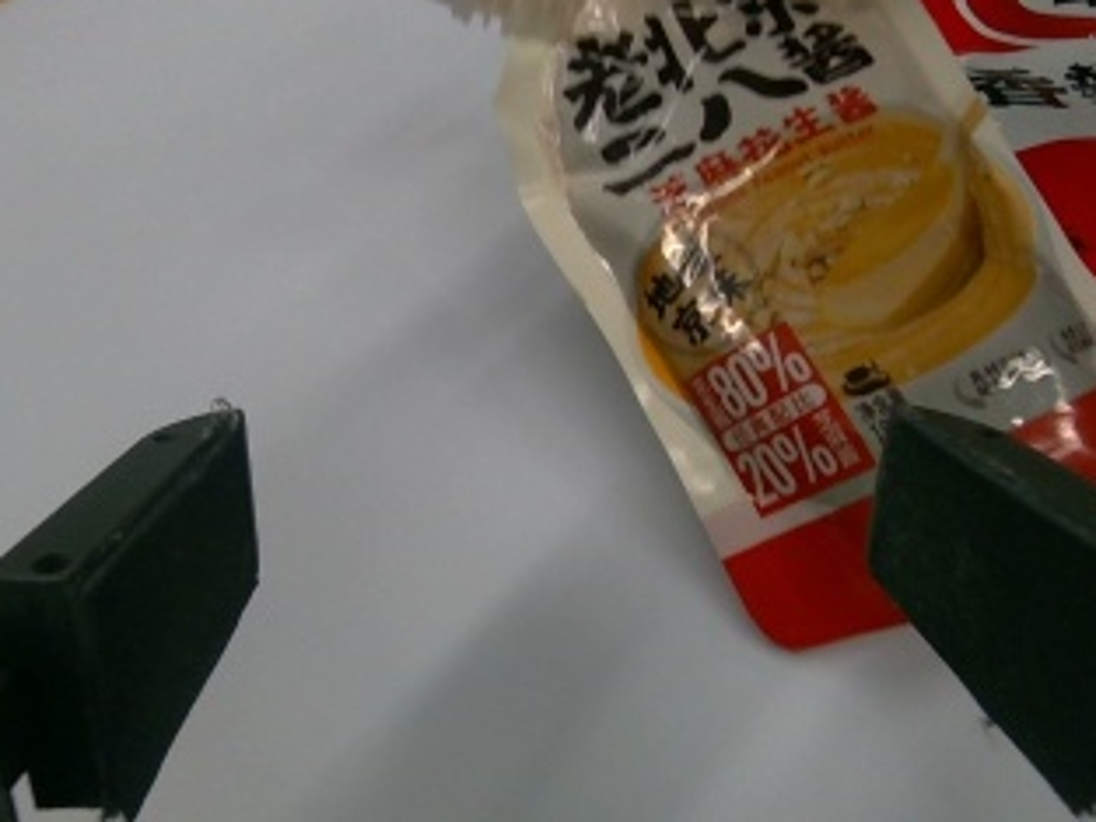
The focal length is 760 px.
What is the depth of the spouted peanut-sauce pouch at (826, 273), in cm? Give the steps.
Actual span ≈ 8.0 cm
Edges: (630, 382), (1016, 169)
Span in pixels = √((1016 − 630)² + (382 − 169)²) = 441 px
Depth = focal length × actual span / span in pixels = 760 × 8.0 / 441 = 13.8 cm
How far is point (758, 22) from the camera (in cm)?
15.4
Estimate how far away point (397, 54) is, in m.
0.27
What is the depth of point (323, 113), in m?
0.26
